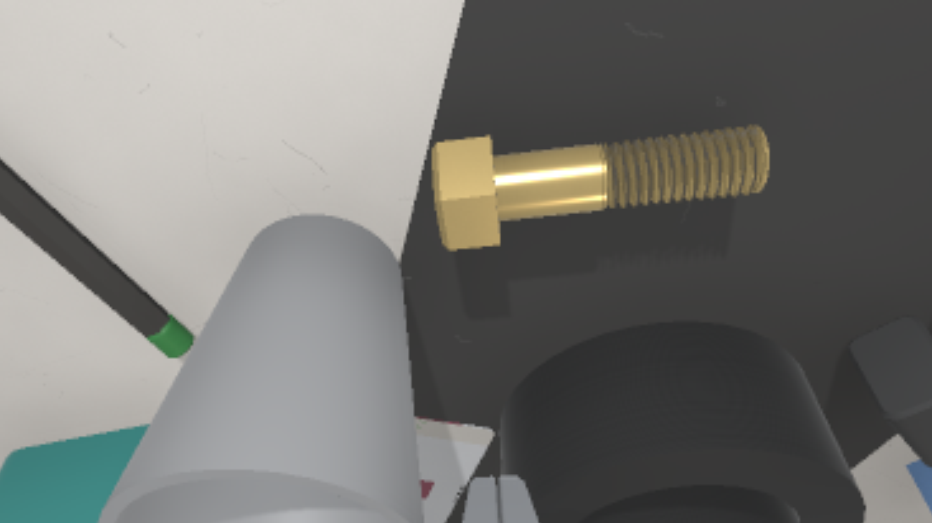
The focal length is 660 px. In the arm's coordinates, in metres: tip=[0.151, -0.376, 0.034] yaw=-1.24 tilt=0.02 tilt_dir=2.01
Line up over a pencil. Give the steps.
Pencil: at (1, 189)
Spot straight below the gripper: (482, 230)
Error right in the picture ~ -0.123 m
Error up in the picture ~ 0.018 m
Picture right, in the arm's axes = (cos(yaw), sin(yaw)) = (cos(-1.24), sin(-1.24)) = (0.325, -0.946)
Picture up, in the arm's axes = (-sin(yaw), cos(yaw)) = (0.946, 0.325)
Move = error right * picture right + error up * picture up = -0.123 * (0.325, -0.946) + 0.018 * (0.946, 0.325) = (-0.023, 0.122) m
Goal = tip + move = (0.151, -0.376) + (-0.023, 0.122) = (0.128, -0.254) m
Distance to move = sqrt((-0.023)**2 + 0.122**2) = 0.124 m
Lined up to begin with (within 0.02 m)? 0.124 >= 0.02, so no
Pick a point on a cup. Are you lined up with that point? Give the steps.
Cup: at (285, 415)
Spot straight below the gripper: (482, 230)
Error right in the picture ~ -0.040 m
Error up in the picture ~ 0.013 m, ignoring height (the point only appears below the landing spot because of the viewpoint)
Picture right, in the arm's axes = (cos(yaw), sin(yaw)) = (cos(-1.24), sin(-1.24)) = (0.325, -0.946)
Picture up, in the arm's axes = (-sin(yaw), cos(yaw)) = (0.946, 0.325)
Move = error right * picture right + error up * picture up = -0.040 * (0.325, -0.946) + 0.013 * (0.946, 0.325) = (-0.001, 0.042) m
Goal = tip + move = (0.151, -0.376) + (-0.001, 0.042) = (0.150, -0.334) m
Distance to move = sqrt((-0.001)**2 + 0.042**2) = 0.042 m
Lined up (within 0.02 m)? 0.042 >= 0.02, so no
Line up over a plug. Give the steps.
Plug: at (923, 394)
Spot straight below the gripper: (482, 230)
Error right in the picture ~ 0.128 m
Error up in the picture ~ -0.037 m
Picture right, in the arm's axes = (cos(yaw), sin(yaw)) = (cos(-1.24), sin(-1.24)) = (0.325, -0.946)
Picture up, in the arm's axes = (-sin(yaw), cos(yaw)) = (0.946, 0.325)
Move = error right * picture right + error up * picture up = 0.128 * (0.325, -0.946) + (-0.037) * (0.946, 0.325) = (0.007, -0.133) m
Goal = tip + move = (0.151, -0.376) + (0.007, -0.133) = (0.158, -0.509) m
Distance to move = sqrt(0.007**2 + (-0.133)**2) = 0.133 m
Lined up to begin with (within 0.02 m)? 0.133 >= 0.02, so no
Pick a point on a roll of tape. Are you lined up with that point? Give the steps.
Roll of tape: at (679, 435)
Spot straight below the gripper: (482, 230)
Error right in the picture ~ 0.054 m
Error up in the picture ~ -0.037 m
Picture right, in the arm's axes = (cos(yaw), sin(yaw)) = (cos(-1.24), sin(-1.24)) = (0.325, -0.946)
Picture up, in the arm's axes = (-sin(yaw), cos(yaw)) = (0.946, 0.325)
Move = error right * picture right + error up * picture up = 0.054 * (0.325, -0.946) + (-0.037) * (0.946, 0.325) = (-0.017, -0.063) m
Goal = tip + move = (0.151, -0.376) + (-0.017, -0.063) = (0.134, -0.439) m
Distance to move = sqrt((-0.017)**2 + (-0.063)**2) = 0.065 m
Lined up (within 0.02 m)? 0.065 >= 0.02, so no
